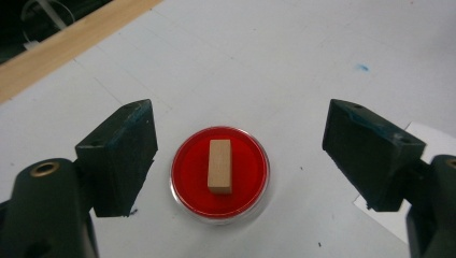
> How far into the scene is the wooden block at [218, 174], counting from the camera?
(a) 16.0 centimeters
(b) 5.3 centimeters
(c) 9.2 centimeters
a
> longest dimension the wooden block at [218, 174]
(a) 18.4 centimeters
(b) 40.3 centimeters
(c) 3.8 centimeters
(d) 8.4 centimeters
c
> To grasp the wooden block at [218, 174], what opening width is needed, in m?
0.015 meters
